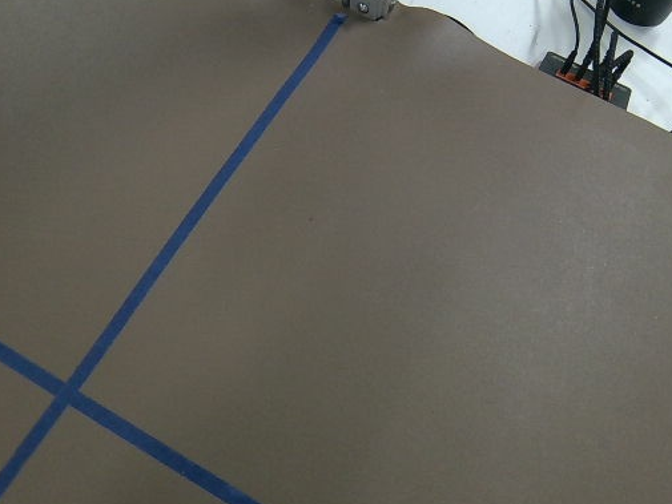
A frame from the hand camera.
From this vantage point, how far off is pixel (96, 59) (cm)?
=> 49.4
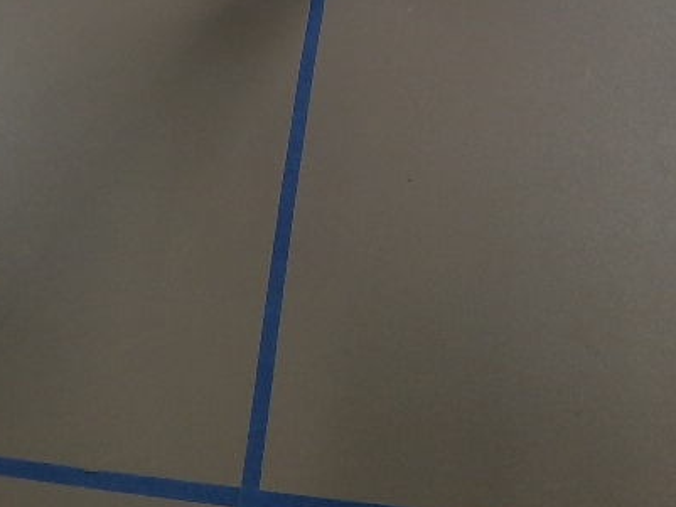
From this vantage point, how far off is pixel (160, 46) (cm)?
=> 54.1
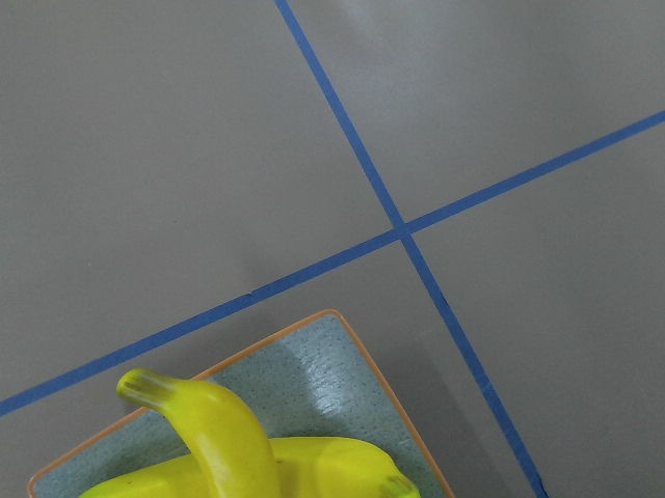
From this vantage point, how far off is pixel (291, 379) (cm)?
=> 31.1
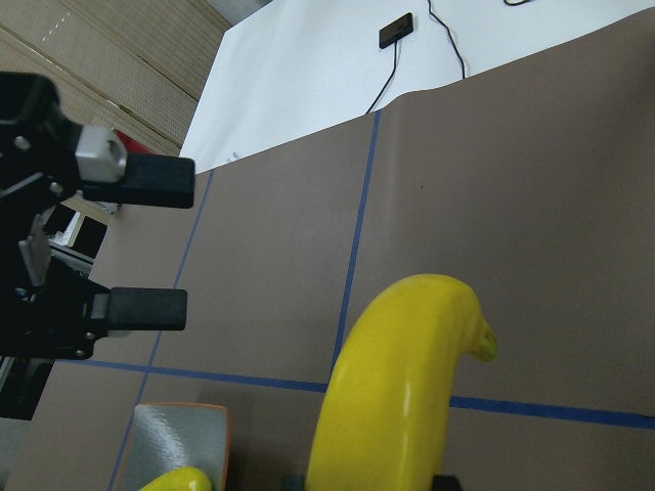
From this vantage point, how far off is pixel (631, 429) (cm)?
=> 34.9
